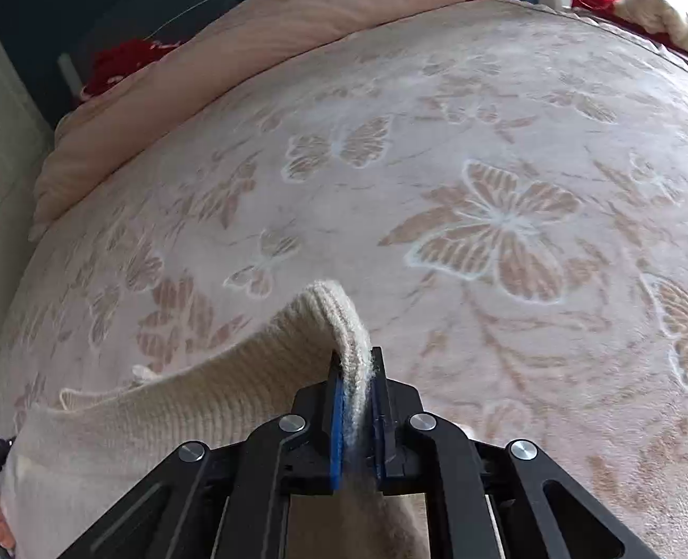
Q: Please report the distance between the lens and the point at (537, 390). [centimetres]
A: 13.2 centimetres
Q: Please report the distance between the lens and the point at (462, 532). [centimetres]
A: 4.1 centimetres
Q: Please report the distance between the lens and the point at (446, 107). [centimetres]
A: 31.4 centimetres
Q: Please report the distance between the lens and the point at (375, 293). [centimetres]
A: 20.1 centimetres
